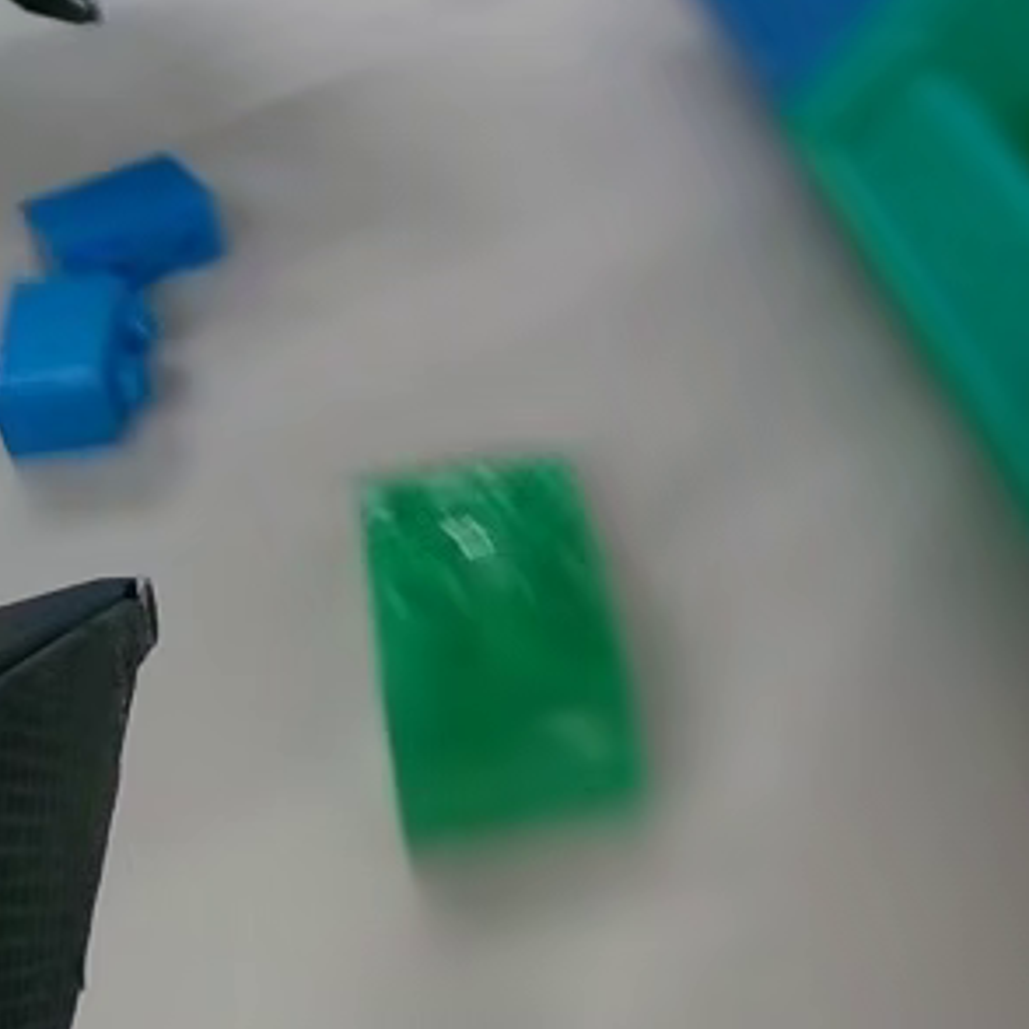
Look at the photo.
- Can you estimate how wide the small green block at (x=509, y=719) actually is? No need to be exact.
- about 3 cm
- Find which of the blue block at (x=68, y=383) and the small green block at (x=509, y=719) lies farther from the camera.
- the blue block
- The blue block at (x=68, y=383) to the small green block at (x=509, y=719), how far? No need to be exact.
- about 10 cm
